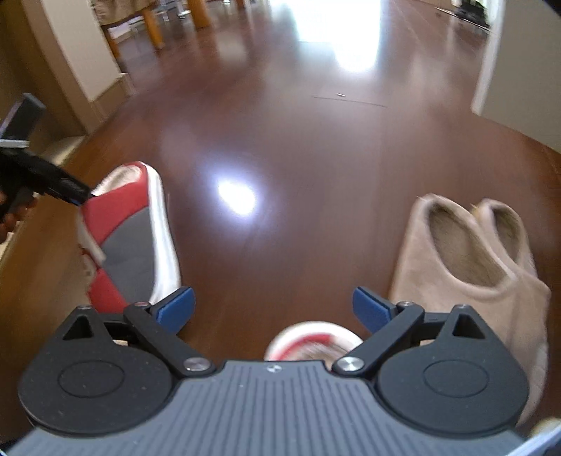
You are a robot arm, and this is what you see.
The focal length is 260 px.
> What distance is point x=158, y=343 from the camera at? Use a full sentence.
Relative to the camera, point x=158, y=343 sits at a depth of 65 millimeters.
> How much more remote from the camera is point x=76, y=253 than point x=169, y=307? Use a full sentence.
Point x=76, y=253 is more remote from the camera than point x=169, y=307 by 236 millimeters.
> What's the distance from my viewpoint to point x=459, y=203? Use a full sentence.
From the lens, point x=459, y=203 is about 297 millimeters away.
